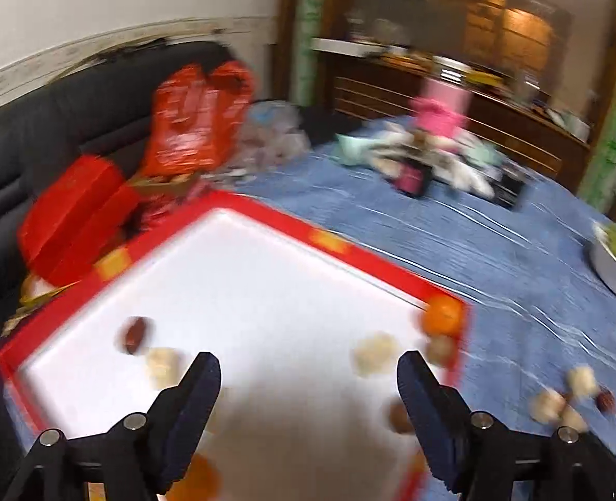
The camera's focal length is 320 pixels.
Say the depth of point (114, 381). (Unit: metres) Return JSON.
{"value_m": 0.171}
Distance of point (200, 268) from the lens in metres? Return JSON.
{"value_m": 0.260}
Could you estimate how far point (246, 17) is from the camera in metres? Return JSON.
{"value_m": 1.356}
Compared with point (233, 40), is point (207, 338) closer to the camera? Return JSON.
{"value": true}
What's farther from the viewpoint: point (104, 226) or point (389, 247)? Return JSON.
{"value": "point (104, 226)"}
Based on this photo, what's the distance between point (114, 381) and point (389, 247) in metres? Return JSON.
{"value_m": 0.273}
Estimate, in the real 3D scene, the distance from point (207, 338) to point (233, 40). (Unit: metres) Return JSON.
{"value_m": 1.663}
How far does point (200, 268) sit from point (246, 17) in metres? Return JSON.
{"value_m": 1.682}
